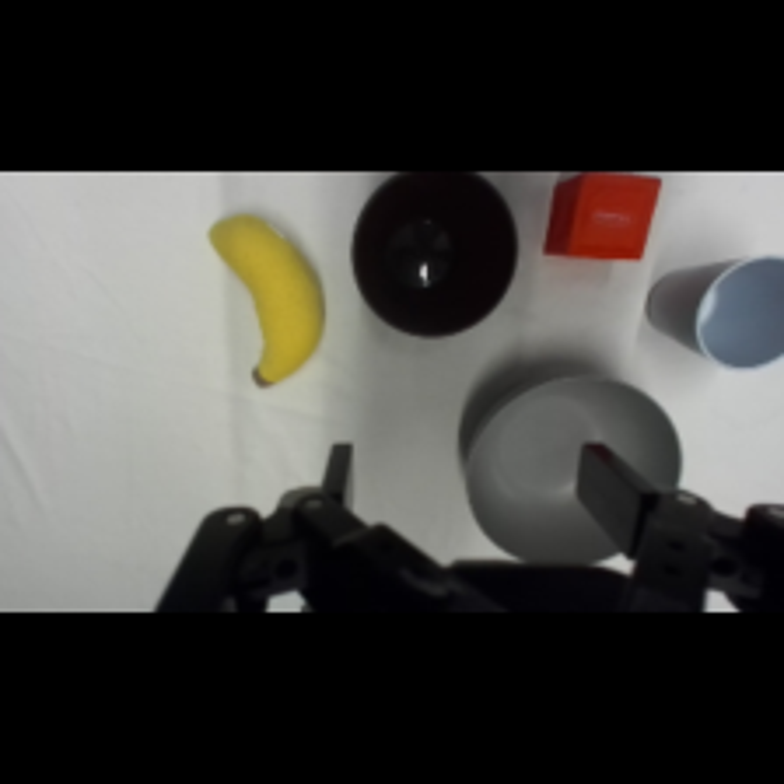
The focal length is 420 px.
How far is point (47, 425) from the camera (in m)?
0.42
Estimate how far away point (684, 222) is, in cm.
35.5
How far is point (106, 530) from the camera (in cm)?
45.3
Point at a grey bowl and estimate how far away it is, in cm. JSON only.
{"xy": [565, 467], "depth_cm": 41.8}
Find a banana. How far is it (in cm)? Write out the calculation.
Position in the image: (278, 295)
Edges: (252, 216), (300, 370)
Size in pixels = sqrt((300 - 252)^2 + (370 - 216)^2) = 161 px
True size ≈ 12.8 cm
Distance from the camera = focal length * true size / size in pixels = 420 * 12.8 / 161 = 33.4 cm
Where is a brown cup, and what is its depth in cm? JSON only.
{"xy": [435, 253], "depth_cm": 36.0}
